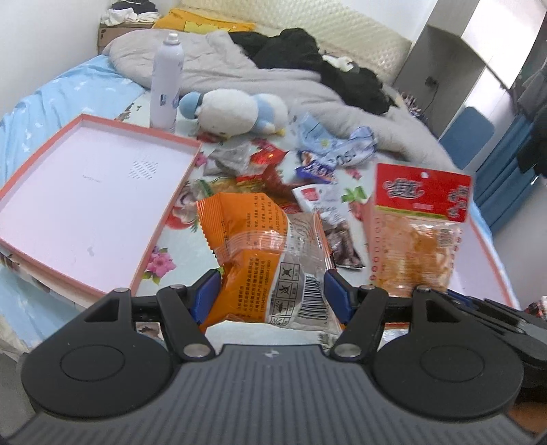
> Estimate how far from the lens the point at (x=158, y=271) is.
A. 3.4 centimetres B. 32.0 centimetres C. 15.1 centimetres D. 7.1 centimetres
B.
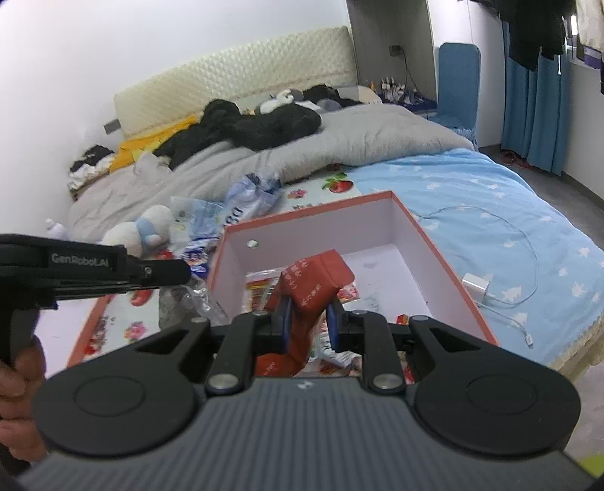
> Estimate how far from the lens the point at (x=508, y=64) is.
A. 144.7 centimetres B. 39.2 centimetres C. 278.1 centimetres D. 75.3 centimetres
A.
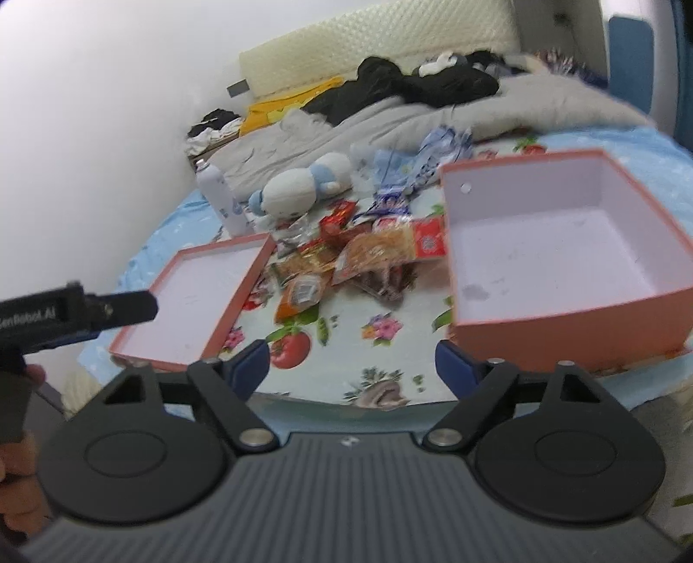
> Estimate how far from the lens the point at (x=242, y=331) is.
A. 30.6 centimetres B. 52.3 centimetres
B.
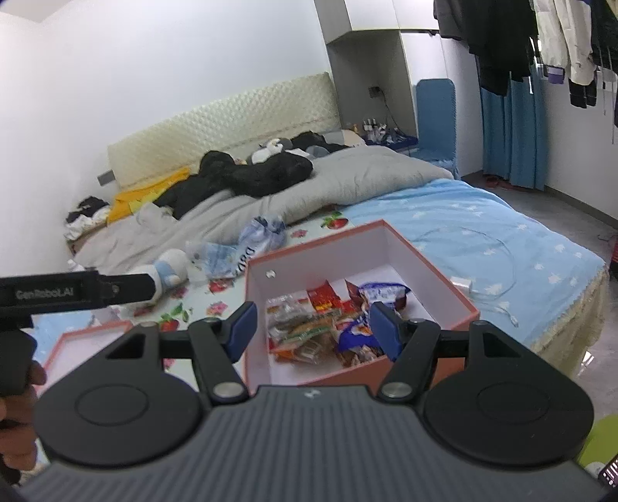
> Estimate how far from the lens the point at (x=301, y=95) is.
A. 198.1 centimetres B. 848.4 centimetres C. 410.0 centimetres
A.
